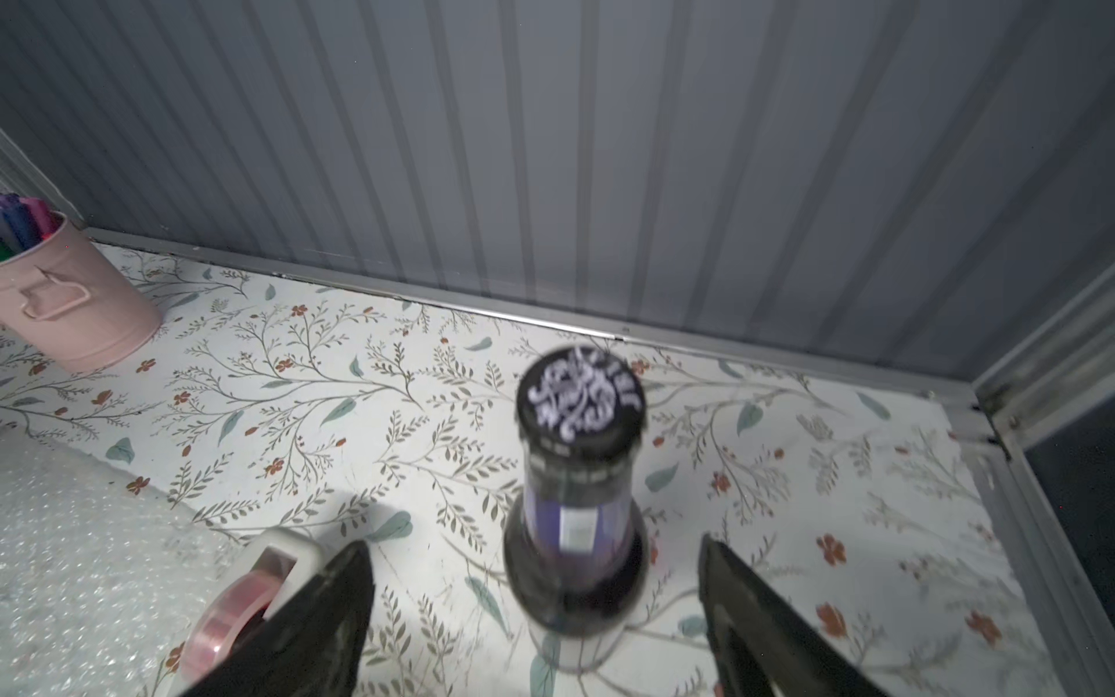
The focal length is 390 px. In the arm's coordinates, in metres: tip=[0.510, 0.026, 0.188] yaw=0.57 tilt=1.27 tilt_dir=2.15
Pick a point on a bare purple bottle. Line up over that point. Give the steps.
Bare purple bottle: at (578, 400)
Going straight down, the gripper lands at: (545, 610)
Gap right in the image ≈ 0.008 m
Gap up in the image ≈ 0.018 m
Image right, in the arm's axes = (cos(yaw), sin(yaw)) = (cos(0.57), sin(0.57)) = (0.842, 0.540)
Image up, in the arm's axes = (-sin(yaw), cos(yaw)) = (-0.540, 0.842)
Move = gap right * image right + gap up * image up = 0.008 * (0.842, 0.540) + 0.018 * (-0.540, 0.842) = (-0.003, 0.019) m
New position = tip + move = (0.510, 0.026) + (-0.003, 0.019) = (0.507, 0.045) m
Distance to move = sqrt((-0.003)^2 + 0.019^2) = 0.019 m
Lined up before moving (within 0.02 m)? 0.019 < 0.02, so yes
